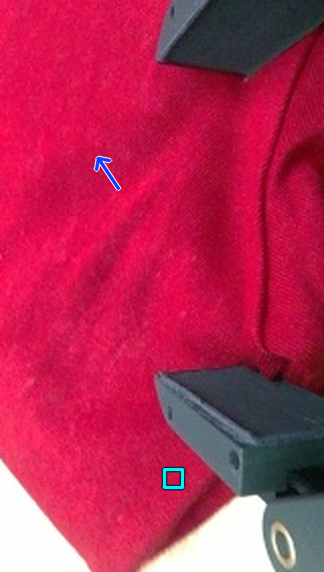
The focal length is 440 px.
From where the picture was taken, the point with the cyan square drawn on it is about 10.5 cm away.
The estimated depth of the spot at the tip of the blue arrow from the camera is 13.1 cm.
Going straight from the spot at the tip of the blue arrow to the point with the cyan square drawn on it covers 9.0 cm.
